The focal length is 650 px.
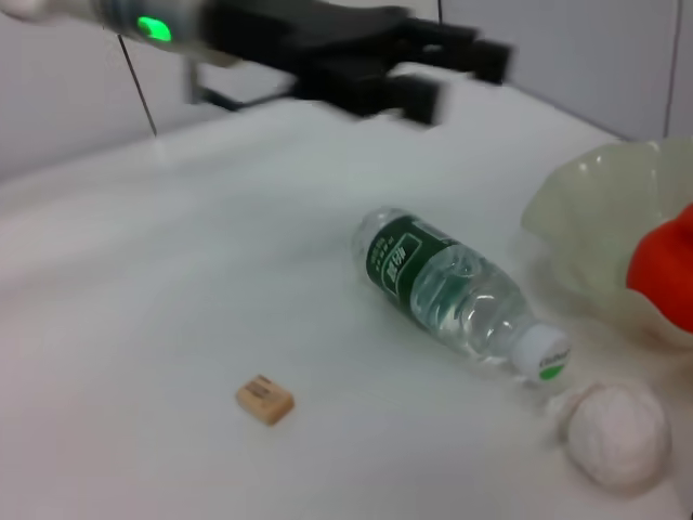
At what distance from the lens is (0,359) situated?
504 mm

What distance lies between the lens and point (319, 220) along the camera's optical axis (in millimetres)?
600

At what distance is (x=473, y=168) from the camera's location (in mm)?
636

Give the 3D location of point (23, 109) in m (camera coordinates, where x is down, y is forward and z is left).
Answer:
(-0.174, 0.763, 0.381)

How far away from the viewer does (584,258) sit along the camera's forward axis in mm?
481

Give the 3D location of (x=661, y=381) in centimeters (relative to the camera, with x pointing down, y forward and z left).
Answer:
(7.1, 39.2, -18.2)

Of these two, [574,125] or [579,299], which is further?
[574,125]

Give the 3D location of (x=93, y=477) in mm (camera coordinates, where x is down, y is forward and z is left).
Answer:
(130, 398, 156)

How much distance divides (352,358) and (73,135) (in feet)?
1.754

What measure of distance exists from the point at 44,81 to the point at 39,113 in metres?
0.038

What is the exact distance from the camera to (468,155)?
65.9 centimetres

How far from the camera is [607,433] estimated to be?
0.338 meters

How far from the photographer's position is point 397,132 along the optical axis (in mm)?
727

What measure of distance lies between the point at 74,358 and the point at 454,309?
28.7 centimetres

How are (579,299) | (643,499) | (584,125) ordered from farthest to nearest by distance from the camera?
(584,125), (579,299), (643,499)

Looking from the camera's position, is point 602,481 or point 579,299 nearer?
point 602,481

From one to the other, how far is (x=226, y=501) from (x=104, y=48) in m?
0.592

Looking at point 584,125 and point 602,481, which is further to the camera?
point 584,125

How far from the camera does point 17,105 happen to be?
29.82 inches

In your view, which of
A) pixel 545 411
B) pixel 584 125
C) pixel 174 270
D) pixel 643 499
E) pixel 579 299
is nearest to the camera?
pixel 643 499

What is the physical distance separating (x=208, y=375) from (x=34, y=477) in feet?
0.393

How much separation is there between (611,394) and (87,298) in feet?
1.366

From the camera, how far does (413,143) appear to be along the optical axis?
70.1 cm
